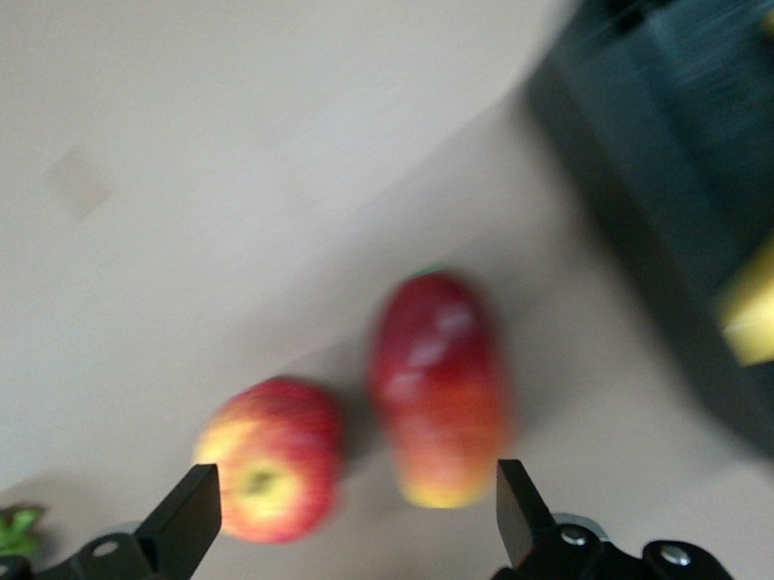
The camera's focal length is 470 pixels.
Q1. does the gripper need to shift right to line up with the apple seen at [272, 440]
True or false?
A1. false

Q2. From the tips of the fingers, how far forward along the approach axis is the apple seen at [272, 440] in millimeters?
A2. 53 mm

